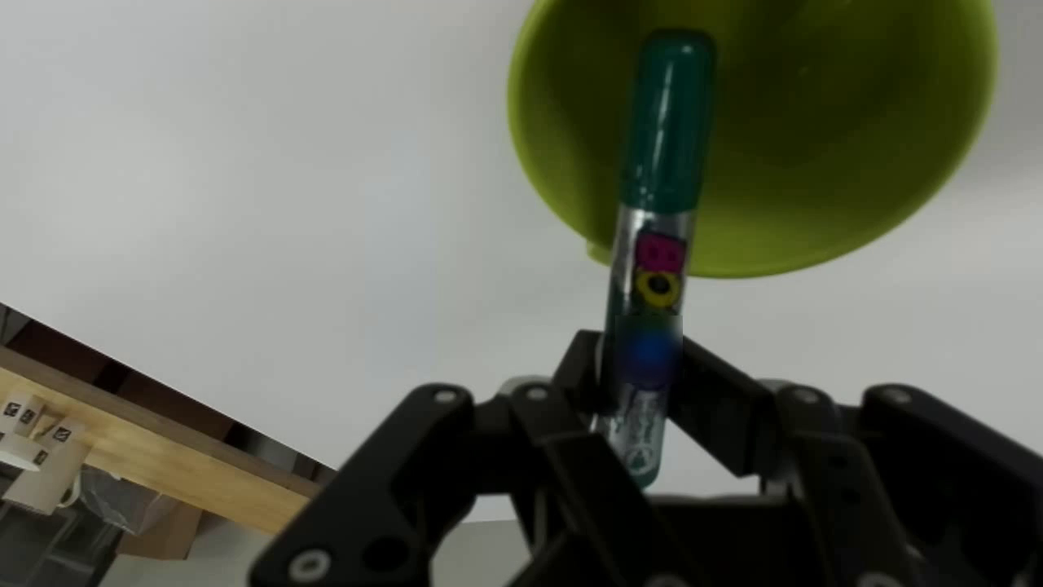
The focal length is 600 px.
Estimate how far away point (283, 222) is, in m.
0.339
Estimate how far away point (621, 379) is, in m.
0.145
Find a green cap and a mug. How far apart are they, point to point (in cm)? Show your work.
Green cap: pixel (679, 55), depth ≈ 11.9 cm
Mug: pixel (870, 62), depth ≈ 14.0 cm
Offset in the image plane ≈ 5.0 cm
Depth offset = 14.0 - 11.9 = 2.1 cm
Total distance = sqrt(offset in the image plane^2 + depth offset^2) = sqrt(5.0^2 + 2.1^2) = 5.4 cm
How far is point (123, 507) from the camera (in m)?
1.979
